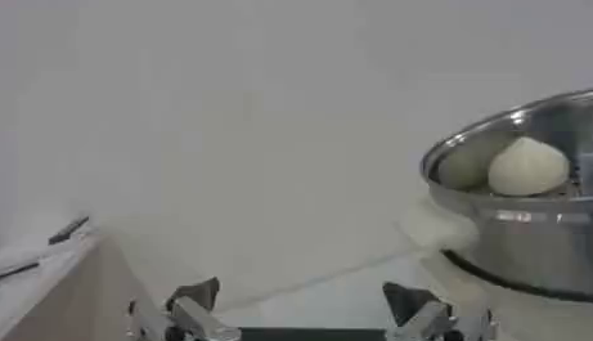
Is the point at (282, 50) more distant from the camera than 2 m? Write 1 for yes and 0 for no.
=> 0
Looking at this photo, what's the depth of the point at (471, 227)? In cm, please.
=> About 32.6 cm.
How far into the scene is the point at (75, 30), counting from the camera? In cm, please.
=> About 61.9 cm.
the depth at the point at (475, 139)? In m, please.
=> About 0.483 m.
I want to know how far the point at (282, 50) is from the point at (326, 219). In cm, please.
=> About 27.6 cm.
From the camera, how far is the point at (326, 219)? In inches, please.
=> About 27.7 in.
